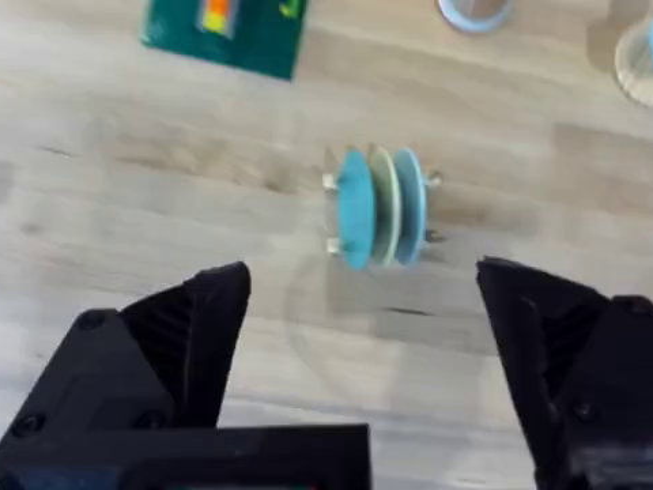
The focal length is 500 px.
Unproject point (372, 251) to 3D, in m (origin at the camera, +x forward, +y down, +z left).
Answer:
(0.442, 0.005, -0.041)

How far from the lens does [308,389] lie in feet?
1.769

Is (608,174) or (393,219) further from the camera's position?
(608,174)

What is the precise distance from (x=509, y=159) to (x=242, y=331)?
1.143ft

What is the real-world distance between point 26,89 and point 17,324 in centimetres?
24.3

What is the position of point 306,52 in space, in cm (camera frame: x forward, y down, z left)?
(54.0, -20.9, 2.1)

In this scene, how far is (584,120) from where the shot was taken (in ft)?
1.797

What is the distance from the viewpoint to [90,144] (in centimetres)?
53.6

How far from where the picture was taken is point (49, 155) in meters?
0.536

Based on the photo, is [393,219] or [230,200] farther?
[230,200]

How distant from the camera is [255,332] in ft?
1.767

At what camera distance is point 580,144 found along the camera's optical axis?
1.796 ft

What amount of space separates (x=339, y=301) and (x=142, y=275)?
209 mm

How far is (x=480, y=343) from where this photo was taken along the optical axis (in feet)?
1.781

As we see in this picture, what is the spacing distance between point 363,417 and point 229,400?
144mm

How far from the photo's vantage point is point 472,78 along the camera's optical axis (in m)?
0.545

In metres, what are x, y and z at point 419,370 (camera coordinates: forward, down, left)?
(0.541, 0.138, -0.102)

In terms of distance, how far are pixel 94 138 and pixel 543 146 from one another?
48.7 centimetres

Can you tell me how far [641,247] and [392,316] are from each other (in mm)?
299

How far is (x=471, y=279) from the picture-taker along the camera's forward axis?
543 mm

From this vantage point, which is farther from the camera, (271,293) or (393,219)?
(271,293)
